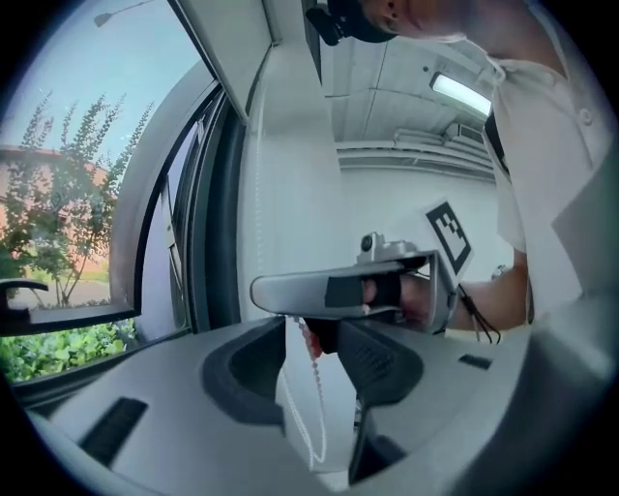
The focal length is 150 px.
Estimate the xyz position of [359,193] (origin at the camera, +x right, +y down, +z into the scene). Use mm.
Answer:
(670, -736, 1881)

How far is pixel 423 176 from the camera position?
1.876 m

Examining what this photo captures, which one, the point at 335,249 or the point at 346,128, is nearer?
the point at 335,249

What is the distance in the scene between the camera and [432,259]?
82 mm

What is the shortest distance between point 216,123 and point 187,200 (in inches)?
7.91

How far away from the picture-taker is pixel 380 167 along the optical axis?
6.077ft

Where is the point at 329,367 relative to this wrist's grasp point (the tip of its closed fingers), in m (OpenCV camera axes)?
(0.032, 0.206, 0.149)

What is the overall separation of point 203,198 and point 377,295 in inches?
12.35

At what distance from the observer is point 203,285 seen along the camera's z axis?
0.222 m

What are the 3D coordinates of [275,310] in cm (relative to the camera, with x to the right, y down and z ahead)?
(-2.3, 4.2, 9.0)

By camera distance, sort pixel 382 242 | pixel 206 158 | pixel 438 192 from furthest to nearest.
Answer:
1. pixel 438 192
2. pixel 206 158
3. pixel 382 242

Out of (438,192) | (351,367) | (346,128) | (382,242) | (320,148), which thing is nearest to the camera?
(351,367)

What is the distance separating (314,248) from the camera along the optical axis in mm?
270

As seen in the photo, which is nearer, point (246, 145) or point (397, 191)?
point (246, 145)

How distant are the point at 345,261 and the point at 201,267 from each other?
260 mm

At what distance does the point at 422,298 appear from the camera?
0.093m

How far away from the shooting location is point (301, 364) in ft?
0.830

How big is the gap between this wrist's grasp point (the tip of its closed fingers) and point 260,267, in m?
0.199

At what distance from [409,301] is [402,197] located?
229.3 cm

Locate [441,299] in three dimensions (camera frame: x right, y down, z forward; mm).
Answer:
(92, 37, 78)

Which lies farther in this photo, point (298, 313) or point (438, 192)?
point (438, 192)

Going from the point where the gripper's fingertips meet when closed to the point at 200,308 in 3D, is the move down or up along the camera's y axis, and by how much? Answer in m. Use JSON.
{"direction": "down", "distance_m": 0.053}

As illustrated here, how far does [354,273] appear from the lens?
8.7 centimetres

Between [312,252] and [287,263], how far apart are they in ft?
0.173

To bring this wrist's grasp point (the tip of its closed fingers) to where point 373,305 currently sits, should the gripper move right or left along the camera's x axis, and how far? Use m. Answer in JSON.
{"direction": "right", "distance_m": 0.036}

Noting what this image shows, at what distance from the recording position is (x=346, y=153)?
161.7 centimetres

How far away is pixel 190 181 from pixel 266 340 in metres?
0.321
